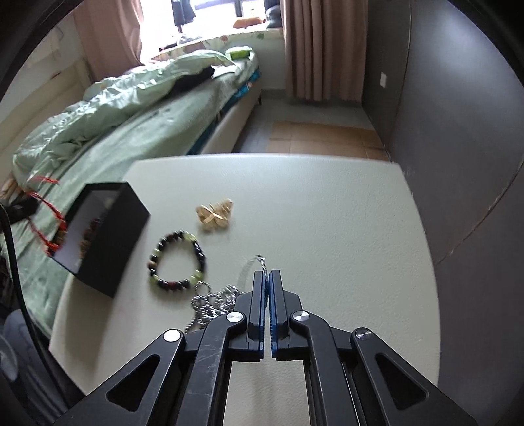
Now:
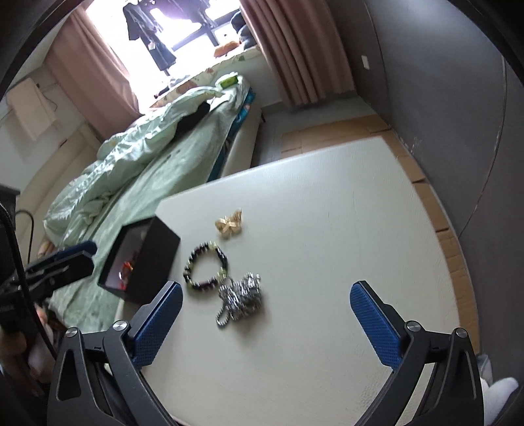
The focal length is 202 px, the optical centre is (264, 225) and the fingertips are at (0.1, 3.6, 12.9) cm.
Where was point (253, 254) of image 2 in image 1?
[239, 261]
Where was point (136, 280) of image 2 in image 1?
[91, 258]
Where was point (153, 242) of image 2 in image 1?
[118, 214]
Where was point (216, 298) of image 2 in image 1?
[186, 305]
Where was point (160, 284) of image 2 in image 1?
[118, 267]
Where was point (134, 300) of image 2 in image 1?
[85, 280]
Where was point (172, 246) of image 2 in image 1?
[138, 222]
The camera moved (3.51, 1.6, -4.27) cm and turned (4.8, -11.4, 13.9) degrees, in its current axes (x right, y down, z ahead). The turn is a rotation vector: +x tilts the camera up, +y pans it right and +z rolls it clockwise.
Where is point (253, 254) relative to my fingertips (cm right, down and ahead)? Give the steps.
Same point in image 1: (239, 261)
Lens distortion: small
Without the rotation = (239, 261) rotated by (-4.8, 11.4, -13.9) degrees = (291, 279)
Disparity in x = 291 - 253 = 38 px
Pixels from centre = 291 - 264 = 27 px
Depth = (focal length × move right - pixels from centre × move ahead) / disparity = (202 × 3.51 - 27 × (-4.27)) / 38 = (709.02 - (-115.29)) / 38 = 824.31 / 38 = 21.7 cm
Right of the camera = (x - centre x) × depth / focal length = (253 - 264) × 21.7 / 202 = -1.2 cm
Down from the camera = (y - centre y) × depth / focal length = (254 - 225) × 21.7 / 202 = 3.1 cm
From the fingertips = (right, down, depth) - fingertips = (-1.2, 3.1, 21.7) - (0.1, 3.6, 12.9) = (-1.3, -0.5, 8.8) cm
If I closed now, would that point be between the fingertips? no
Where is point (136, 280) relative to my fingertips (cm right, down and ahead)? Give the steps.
Same point in image 1: (91, 258)
Lens distortion: too large to triangulate
Depth ≈ 20.1 cm
Right of the camera ≈ -15.6 cm
Down from the camera ≈ 6.6 cm
From the fingertips = (right, down, depth) - fingertips = (-15.6, 6.6, 20.1) - (0.1, 3.6, 12.9) = (-15.7, 3.0, 7.2) cm
If I closed now, would that point be between the fingertips? no
